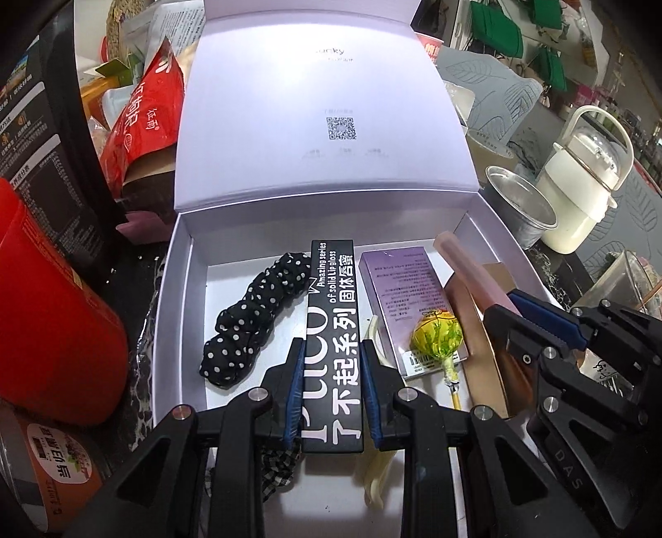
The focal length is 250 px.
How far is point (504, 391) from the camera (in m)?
0.10
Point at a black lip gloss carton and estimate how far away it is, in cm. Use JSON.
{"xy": [333, 331], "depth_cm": 11.4}
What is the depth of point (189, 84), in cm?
12.6
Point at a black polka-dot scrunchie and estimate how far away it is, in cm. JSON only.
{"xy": [252, 314], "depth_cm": 13.5}
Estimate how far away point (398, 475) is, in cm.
10.9
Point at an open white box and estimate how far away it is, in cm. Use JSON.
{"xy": [181, 289], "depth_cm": 12.6}
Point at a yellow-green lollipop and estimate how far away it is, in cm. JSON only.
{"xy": [436, 335], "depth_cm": 12.0}
